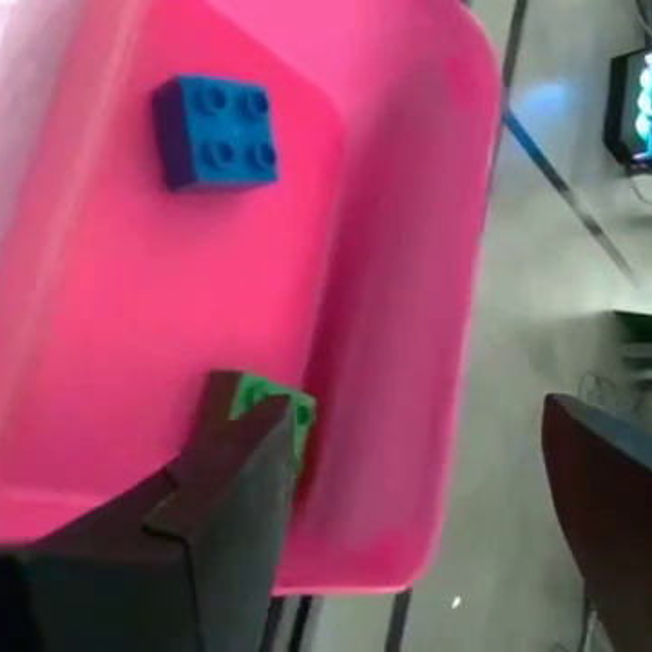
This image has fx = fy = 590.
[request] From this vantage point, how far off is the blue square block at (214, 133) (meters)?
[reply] Approx. 0.184 meters
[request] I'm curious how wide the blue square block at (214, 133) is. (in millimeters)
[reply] Approx. 37 millimeters
